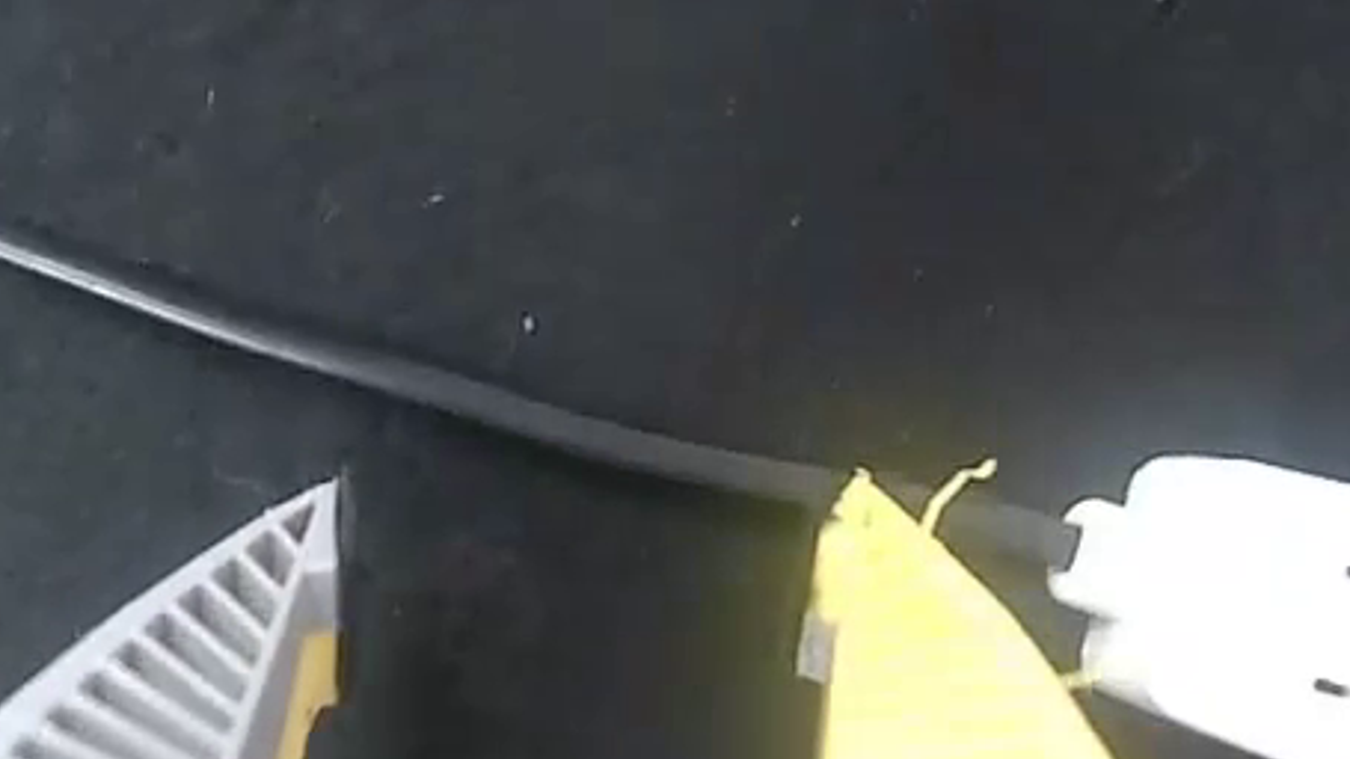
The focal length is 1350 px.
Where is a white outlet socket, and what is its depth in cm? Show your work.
Location: (1295, 621)
Edges: (1243, 748), (1328, 480)
Size in the image = √((1328 - 1243)² + (748 - 480)²) = 281 px
True size ≈ 3.0 cm
Distance from the camera = focal length × true size / size in the image = 1350 × 3.0 / 281 = 14.4 cm
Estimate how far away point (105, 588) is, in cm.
14.2
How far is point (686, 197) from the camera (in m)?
0.157
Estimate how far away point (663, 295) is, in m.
0.155
